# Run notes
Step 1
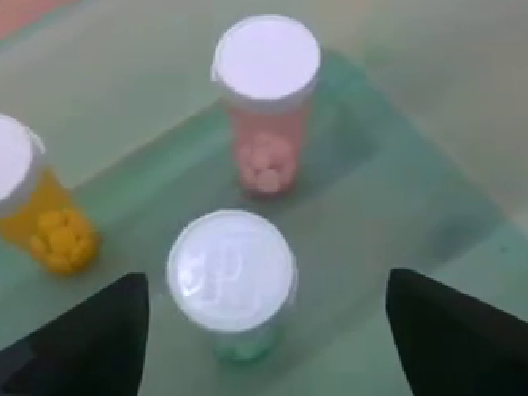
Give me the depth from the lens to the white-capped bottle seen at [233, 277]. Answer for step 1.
0.112 m
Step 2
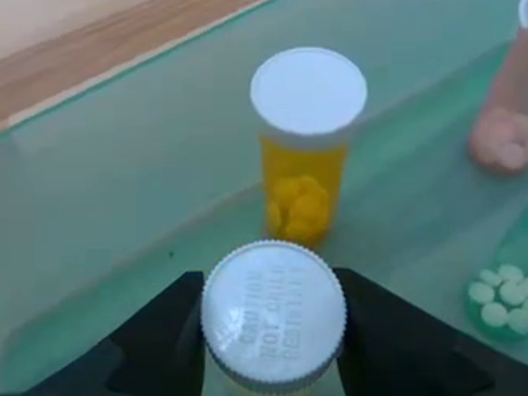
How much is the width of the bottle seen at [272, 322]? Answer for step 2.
0.029 m
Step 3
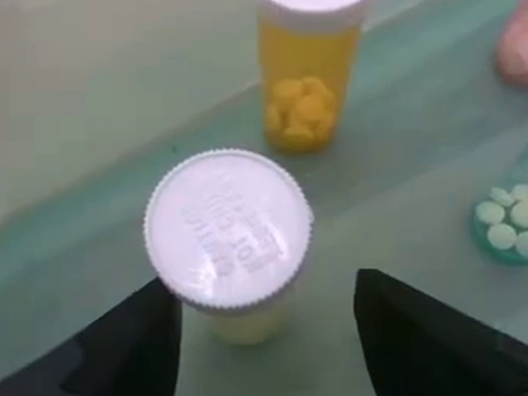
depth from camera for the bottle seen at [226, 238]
0.088 m
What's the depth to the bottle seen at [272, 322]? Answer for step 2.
0.097 m
